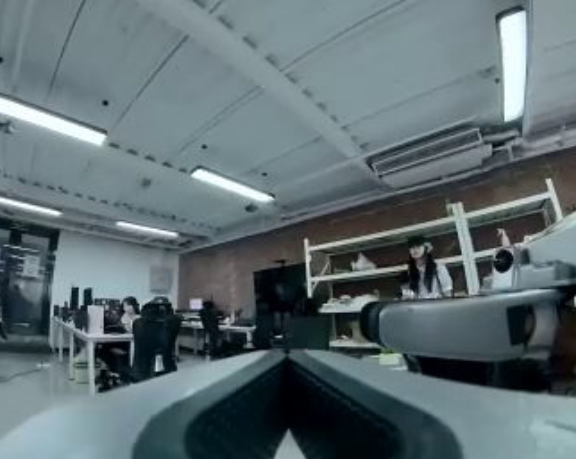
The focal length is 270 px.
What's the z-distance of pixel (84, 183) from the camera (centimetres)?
Depth: 362.9 centimetres.
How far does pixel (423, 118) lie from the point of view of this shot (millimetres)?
Around 2616 millimetres.
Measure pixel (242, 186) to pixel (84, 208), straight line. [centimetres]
It's about 322.4 centimetres.
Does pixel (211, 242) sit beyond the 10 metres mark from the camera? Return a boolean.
false
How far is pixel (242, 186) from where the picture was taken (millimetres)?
Maybe 3253 millimetres.
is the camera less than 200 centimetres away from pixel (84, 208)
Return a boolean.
false
